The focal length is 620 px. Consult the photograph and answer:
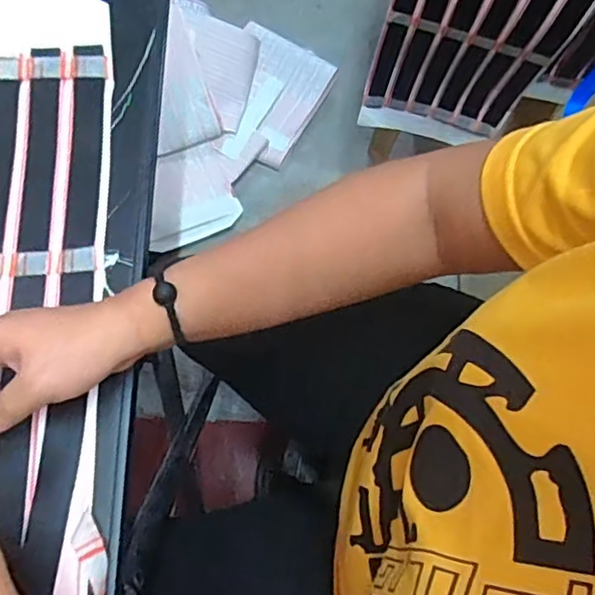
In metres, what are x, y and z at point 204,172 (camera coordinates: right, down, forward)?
(-0.183, -0.245, 1.199)

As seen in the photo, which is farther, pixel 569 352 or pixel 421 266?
pixel 421 266

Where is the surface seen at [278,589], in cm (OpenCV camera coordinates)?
(-1.7, 24.9, 53.4)

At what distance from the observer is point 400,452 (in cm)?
36.4

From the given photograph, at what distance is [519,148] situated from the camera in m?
0.344

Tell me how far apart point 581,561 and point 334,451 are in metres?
0.417

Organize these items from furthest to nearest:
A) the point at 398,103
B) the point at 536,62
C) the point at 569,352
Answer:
the point at 398,103
the point at 536,62
the point at 569,352

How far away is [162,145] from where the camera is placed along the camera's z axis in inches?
46.69

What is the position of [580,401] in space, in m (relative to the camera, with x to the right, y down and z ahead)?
(0.114, 0.041, 0.250)

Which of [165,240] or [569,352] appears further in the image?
[165,240]

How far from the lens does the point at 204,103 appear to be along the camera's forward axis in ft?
3.928

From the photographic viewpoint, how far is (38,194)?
48.7 centimetres

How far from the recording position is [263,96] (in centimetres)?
125.2

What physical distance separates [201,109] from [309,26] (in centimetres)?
40.4

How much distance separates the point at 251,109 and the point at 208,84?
0.097 metres

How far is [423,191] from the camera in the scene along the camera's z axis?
39.7 cm

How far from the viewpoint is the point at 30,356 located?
1.178 ft

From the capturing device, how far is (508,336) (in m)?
0.281

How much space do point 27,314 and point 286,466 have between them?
1.206ft

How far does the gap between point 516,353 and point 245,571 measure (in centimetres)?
36.6

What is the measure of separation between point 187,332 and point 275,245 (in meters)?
0.079

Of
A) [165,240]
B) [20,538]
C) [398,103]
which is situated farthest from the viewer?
[165,240]
